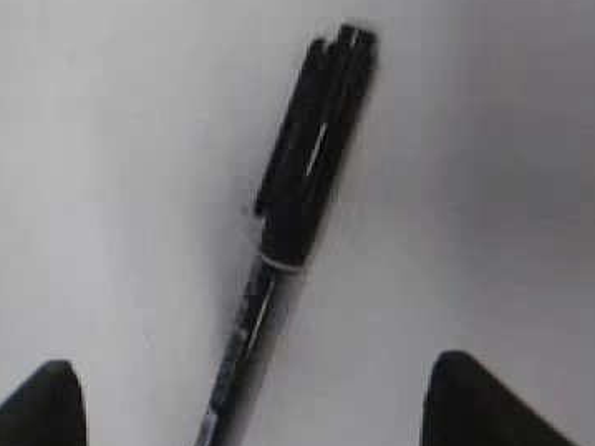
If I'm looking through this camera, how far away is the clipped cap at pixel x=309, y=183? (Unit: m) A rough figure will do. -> Estimated at 0.16 m.
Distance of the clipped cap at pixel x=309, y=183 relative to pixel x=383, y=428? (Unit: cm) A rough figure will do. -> ~6 cm
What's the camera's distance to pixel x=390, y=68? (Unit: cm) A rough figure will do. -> 17 cm, roughly.
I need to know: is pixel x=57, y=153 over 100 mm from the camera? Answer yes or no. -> Yes.
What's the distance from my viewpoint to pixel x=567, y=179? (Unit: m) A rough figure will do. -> Close to 0.18 m.
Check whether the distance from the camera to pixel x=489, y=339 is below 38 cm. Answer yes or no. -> Yes.
